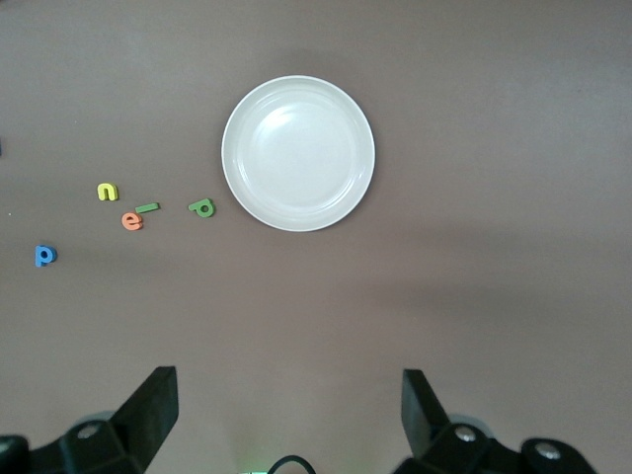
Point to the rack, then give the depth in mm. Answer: I can't answer that: there isn't a rack in the photo.
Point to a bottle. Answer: I can't answer that: there isn't a bottle in the photo.
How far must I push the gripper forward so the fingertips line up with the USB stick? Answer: No USB stick in view, so I can't say.
